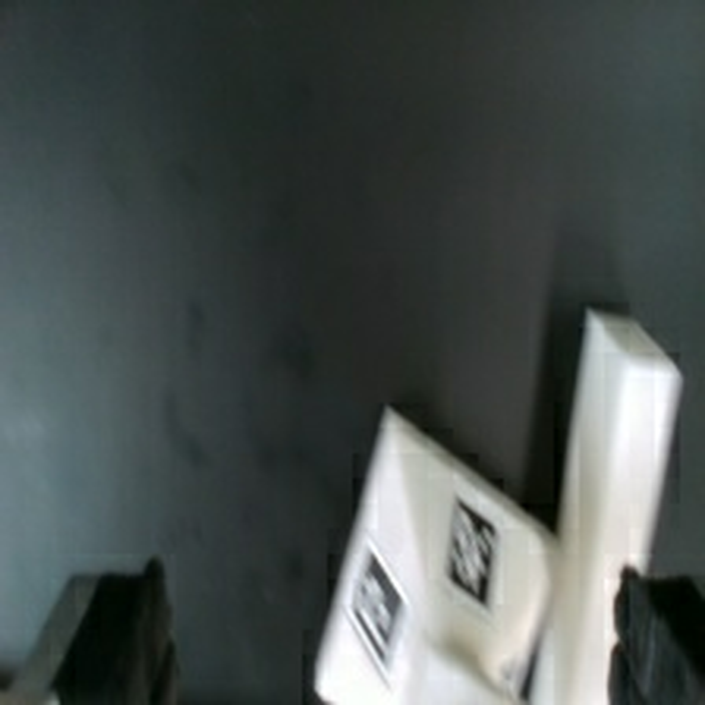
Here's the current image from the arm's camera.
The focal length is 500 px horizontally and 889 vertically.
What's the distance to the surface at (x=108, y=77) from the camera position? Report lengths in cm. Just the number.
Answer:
19.1
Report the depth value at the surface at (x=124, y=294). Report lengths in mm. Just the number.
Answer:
207
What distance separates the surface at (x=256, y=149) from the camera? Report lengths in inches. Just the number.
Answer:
7.8
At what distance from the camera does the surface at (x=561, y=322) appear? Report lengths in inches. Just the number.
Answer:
8.4
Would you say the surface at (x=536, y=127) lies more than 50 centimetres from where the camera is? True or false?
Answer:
False
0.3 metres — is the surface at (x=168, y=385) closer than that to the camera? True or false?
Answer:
True
